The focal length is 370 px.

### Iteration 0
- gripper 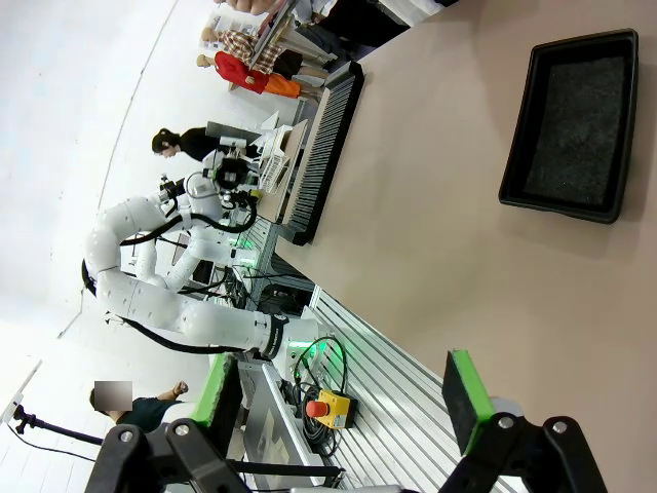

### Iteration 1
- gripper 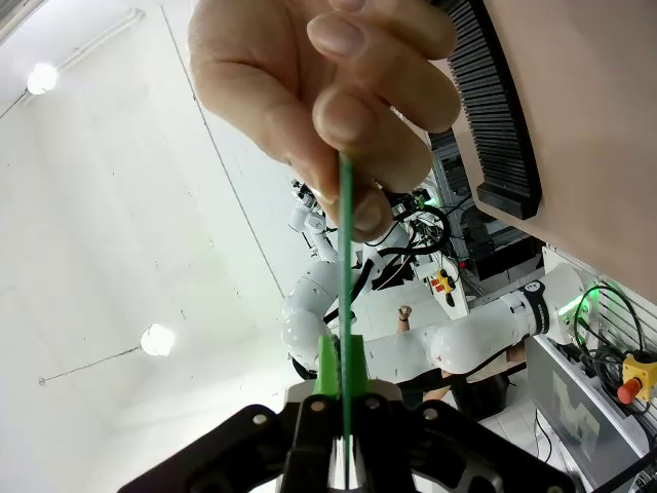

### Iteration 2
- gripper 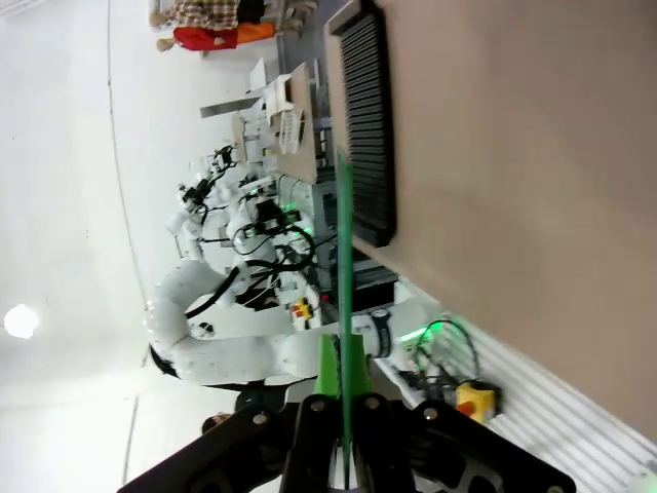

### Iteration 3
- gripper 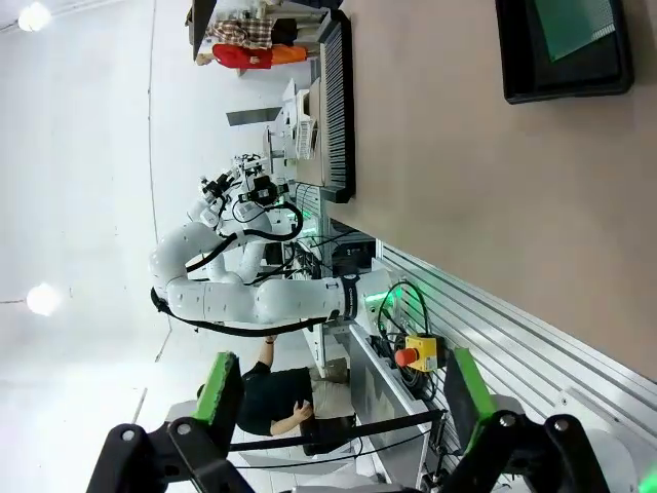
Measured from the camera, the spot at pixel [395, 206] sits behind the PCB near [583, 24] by 0.456 m.
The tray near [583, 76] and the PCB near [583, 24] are 0.044 m apart.
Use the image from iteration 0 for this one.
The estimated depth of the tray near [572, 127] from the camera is 0.286 m.
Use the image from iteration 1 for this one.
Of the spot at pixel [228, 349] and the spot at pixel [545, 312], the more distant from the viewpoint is the spot at pixel [228, 349].
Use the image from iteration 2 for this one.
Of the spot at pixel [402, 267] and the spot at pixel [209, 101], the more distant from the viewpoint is the spot at pixel [209, 101].
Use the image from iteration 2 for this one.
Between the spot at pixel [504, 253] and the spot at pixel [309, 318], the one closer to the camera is the spot at pixel [504, 253].
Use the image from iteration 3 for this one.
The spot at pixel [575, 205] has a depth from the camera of 0.263 m.
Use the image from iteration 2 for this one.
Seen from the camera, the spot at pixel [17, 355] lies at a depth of 4.221 m.
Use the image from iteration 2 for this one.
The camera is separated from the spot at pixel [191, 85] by 4.421 m.
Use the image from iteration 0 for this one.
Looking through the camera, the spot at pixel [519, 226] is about 0.349 m away.
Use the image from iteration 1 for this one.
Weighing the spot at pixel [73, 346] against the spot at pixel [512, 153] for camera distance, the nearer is the spot at pixel [512, 153].
